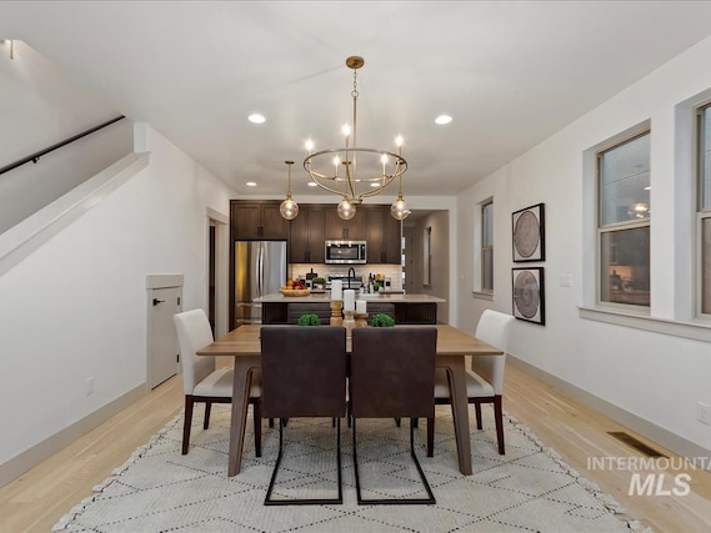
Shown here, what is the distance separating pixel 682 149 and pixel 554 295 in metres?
1.74

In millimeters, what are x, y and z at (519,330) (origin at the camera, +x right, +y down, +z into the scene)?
(1931, 756, 4706)

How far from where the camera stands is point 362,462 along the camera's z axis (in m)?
2.37

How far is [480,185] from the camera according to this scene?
19.8ft

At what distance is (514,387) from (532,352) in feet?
2.08

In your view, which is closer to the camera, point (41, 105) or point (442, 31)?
point (442, 31)

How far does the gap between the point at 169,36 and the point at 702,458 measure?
396cm

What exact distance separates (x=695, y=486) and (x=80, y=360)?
3832mm

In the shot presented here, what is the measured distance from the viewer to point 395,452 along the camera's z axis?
8.23 feet

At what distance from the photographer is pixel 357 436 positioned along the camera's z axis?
2744mm

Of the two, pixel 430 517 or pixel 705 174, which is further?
pixel 705 174

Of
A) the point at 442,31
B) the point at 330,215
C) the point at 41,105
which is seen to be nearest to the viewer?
the point at 442,31

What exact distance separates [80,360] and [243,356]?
1.46 meters

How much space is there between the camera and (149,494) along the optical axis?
1972 millimetres

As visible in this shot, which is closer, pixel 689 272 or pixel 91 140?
pixel 689 272

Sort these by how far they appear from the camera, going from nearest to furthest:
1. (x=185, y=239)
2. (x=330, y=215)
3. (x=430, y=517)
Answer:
(x=430, y=517)
(x=185, y=239)
(x=330, y=215)

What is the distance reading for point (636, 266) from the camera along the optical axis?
312 centimetres

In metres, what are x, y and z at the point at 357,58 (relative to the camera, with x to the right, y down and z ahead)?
(0.01, -1.31, 2.46)

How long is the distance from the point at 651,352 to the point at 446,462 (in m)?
1.64

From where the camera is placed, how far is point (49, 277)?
95.3 inches

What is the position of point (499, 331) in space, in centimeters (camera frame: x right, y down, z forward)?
(93, 42, 259)

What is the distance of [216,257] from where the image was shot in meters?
6.16

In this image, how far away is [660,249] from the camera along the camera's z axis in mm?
2719
